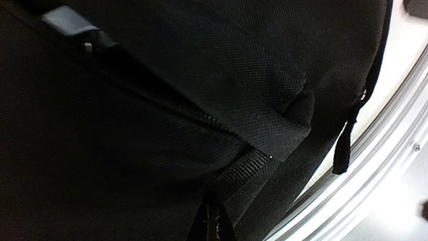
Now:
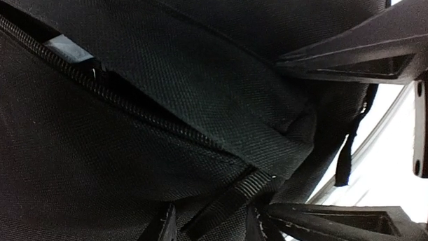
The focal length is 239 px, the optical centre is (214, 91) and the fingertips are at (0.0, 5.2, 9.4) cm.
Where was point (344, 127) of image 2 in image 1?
[344, 113]
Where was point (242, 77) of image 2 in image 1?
[240, 55]
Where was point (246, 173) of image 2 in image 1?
[242, 152]
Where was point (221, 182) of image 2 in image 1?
[216, 161]
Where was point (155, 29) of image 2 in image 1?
[154, 5]
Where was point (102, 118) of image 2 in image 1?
[94, 92]
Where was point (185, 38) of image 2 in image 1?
[184, 14]
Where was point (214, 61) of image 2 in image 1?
[212, 37]
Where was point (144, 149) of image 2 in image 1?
[136, 125]
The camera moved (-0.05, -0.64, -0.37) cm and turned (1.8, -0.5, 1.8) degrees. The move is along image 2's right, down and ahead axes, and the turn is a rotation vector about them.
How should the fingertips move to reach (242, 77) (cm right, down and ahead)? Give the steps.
Match in image 1: (240, 55)
Lens distortion: small
With the camera's turn undone = (240, 55) rotated by (-1.8, 0.5, -1.8) degrees = (241, 62)
Shift in y = 62 − 77 = -15 px
Pixels from centre = 62 − 91 = -29 px
Depth = (focal length × move down − pixels from centre × move ahead) / shift = (239 × (-0.64) − (-29) × (-0.37)) / (-15) = (-152.96 − 10.73) / (-15) = -163.69 / (-15) = 10.9 cm
Right of the camera = (x − centre x) × depth / focal length = (242 − 214) × 10.9 / 239 = 1.3 cm
Down from the camera = (y − centre y) × depth / focal length = (77 − 91) × 10.9 / 239 = -0.6 cm
From the fingertips = (right, down, depth) − fingertips = (1.3, -0.6, 10.9) − (0.0, 5.2, 9.4) = (1.3, -5.8, 1.5) cm
Between the fingers? no
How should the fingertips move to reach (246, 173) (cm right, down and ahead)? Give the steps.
Match in image 1: (242, 152)
Lens distortion: too large to triangulate
Depth ≈ 9.8 cm
Right of the camera ≈ 1.3 cm
Down from the camera ≈ 3.5 cm
From the fingertips = (right, down, depth) − fingertips = (1.3, 3.5, 9.8) − (0.0, 5.2, 9.4) = (1.3, -1.7, 0.4) cm
Between the fingers? maybe
